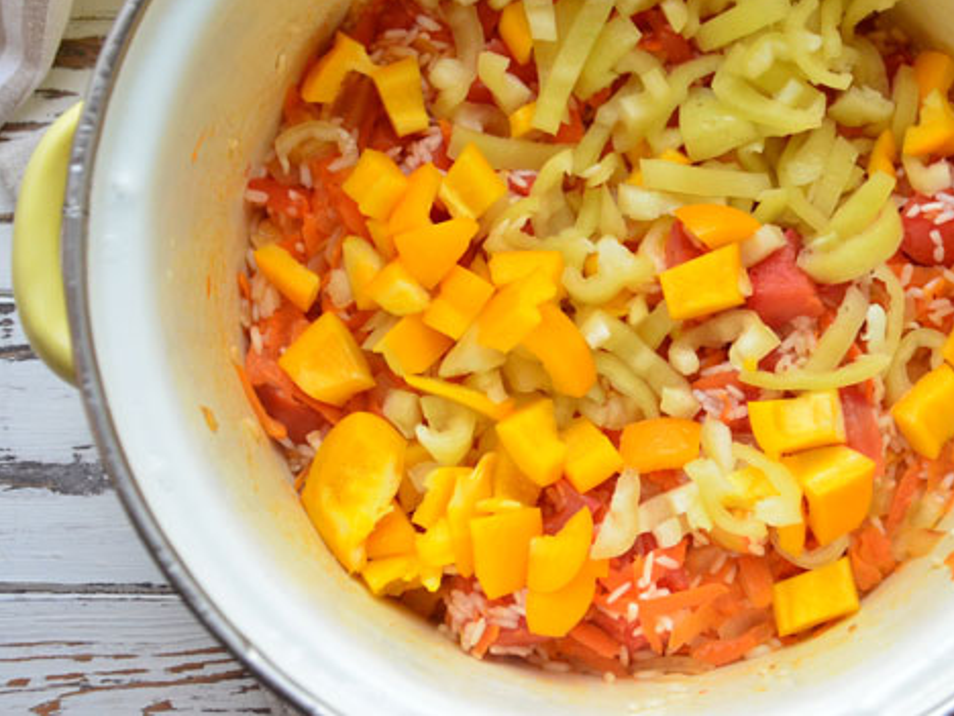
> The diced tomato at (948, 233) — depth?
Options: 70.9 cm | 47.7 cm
47.7 cm
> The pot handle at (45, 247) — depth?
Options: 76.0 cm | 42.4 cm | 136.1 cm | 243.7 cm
42.4 cm
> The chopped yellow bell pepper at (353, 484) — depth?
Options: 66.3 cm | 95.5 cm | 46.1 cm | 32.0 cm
46.1 cm
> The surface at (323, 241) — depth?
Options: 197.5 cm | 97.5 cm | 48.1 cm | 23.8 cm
48.1 cm
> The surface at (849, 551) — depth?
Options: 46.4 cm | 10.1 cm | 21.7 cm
46.4 cm
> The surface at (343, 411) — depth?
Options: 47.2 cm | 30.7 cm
47.2 cm
